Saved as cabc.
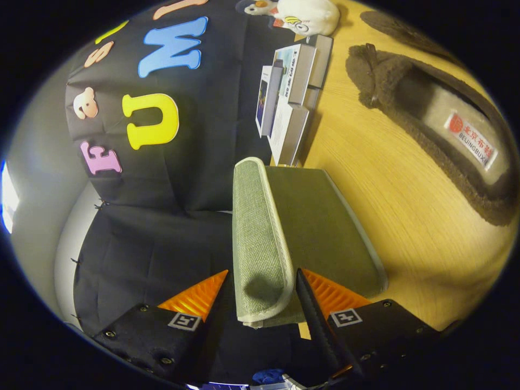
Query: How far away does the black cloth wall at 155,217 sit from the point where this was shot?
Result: Around 38 inches.
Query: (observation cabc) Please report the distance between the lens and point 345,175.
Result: Around 11 inches.
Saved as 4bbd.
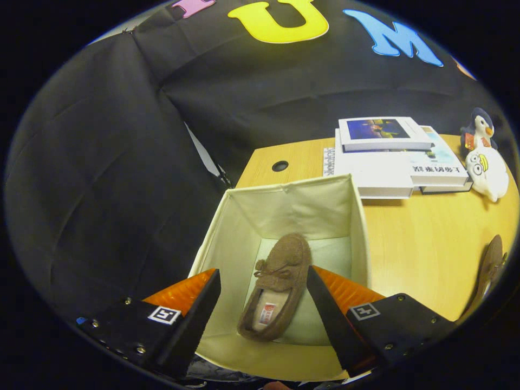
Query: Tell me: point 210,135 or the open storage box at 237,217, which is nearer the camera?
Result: The open storage box at 237,217.
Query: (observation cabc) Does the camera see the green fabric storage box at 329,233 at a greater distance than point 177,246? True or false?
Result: False.
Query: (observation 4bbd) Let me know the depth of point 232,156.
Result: Around 35 inches.
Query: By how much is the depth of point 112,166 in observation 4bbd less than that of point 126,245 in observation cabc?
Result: 11 inches.
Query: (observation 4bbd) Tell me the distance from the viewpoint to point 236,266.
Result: Around 11 inches.
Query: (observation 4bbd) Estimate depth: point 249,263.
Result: Around 13 inches.
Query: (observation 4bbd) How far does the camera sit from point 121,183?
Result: Around 21 inches.
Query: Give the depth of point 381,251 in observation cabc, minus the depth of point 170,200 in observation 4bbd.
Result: -21 inches.
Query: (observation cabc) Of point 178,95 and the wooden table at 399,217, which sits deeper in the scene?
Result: Point 178,95.
